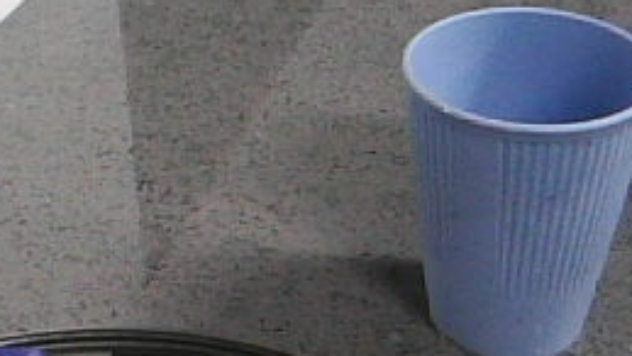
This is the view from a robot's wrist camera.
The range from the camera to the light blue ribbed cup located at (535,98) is 43.7 centimeters.
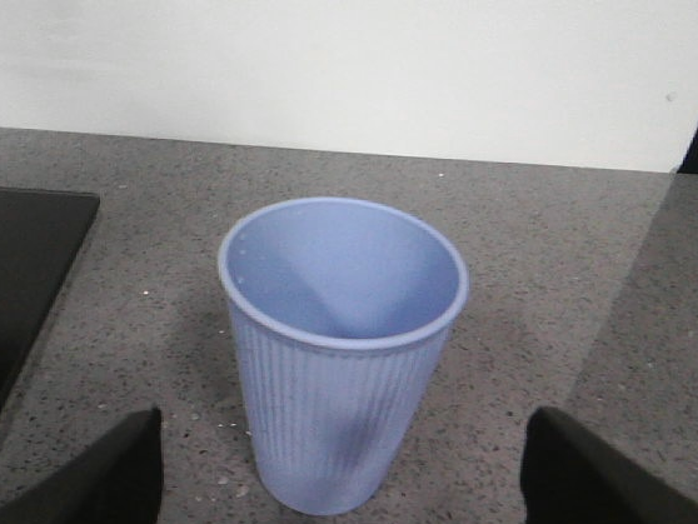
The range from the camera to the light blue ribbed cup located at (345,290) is 24.6 centimeters.
